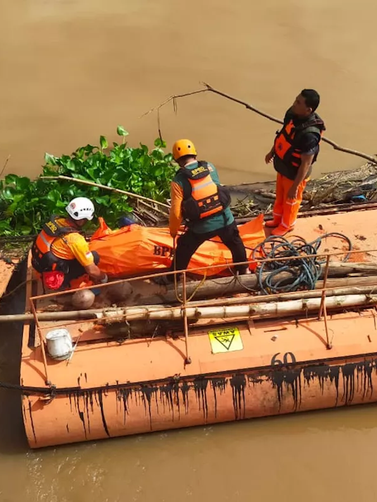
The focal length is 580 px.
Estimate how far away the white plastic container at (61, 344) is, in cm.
471.1
